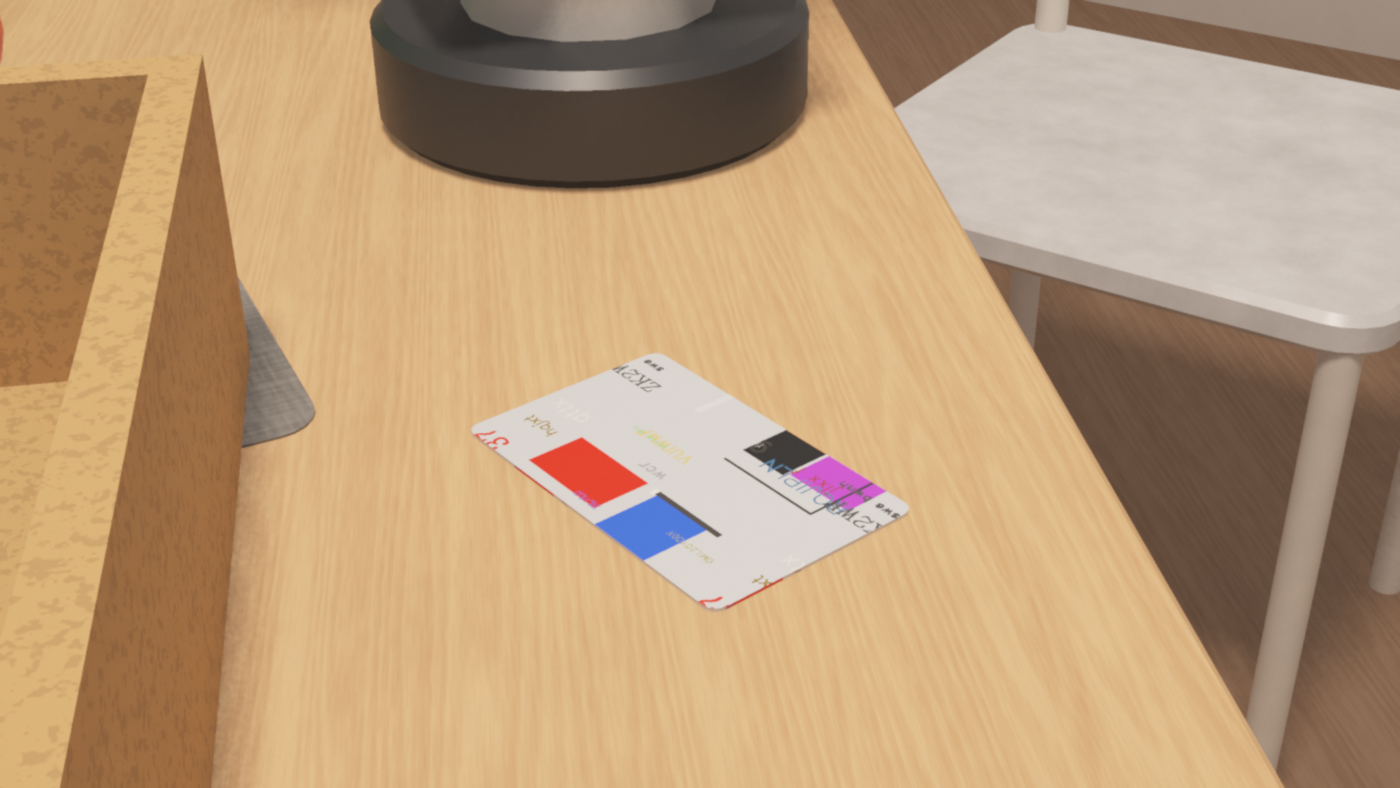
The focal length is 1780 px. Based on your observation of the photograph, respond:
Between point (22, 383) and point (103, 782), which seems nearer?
point (103, 782)

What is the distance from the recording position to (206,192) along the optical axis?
36.9cm

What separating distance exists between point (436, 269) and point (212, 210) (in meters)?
0.093

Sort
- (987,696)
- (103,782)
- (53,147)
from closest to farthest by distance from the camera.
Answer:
(103,782), (987,696), (53,147)

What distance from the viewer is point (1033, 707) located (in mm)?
315

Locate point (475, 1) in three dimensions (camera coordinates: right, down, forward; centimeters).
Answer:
(-6.6, -11.5, 51.9)

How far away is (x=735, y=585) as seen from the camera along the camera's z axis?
0.344 meters

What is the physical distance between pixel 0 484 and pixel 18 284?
1.92 inches

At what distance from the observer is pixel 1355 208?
4.117 ft

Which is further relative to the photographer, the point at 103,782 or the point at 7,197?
the point at 7,197

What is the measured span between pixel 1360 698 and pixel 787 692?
4.318 ft

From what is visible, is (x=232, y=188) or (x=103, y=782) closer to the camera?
(x=103, y=782)

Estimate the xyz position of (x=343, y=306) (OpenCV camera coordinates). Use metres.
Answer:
(-0.089, -0.022, 0.446)

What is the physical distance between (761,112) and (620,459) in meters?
0.167

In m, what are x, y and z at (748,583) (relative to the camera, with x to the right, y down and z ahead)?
(0.009, 0.037, 0.345)

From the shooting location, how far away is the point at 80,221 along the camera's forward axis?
38.9cm

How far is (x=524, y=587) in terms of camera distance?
34.6cm

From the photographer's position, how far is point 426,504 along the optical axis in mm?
370

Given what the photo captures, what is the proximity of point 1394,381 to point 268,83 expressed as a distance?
1643 millimetres

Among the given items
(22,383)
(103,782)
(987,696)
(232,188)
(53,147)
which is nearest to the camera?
(103,782)

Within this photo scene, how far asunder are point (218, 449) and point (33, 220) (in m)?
0.079

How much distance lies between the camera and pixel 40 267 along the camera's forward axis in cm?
39.2

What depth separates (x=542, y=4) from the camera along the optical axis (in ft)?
1.656
